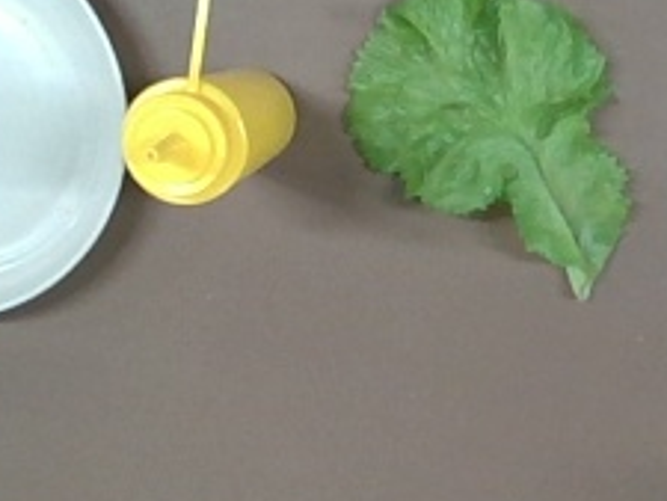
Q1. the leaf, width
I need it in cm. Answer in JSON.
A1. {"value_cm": 14.3}

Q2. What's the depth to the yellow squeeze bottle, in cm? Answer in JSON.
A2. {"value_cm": 41.5}

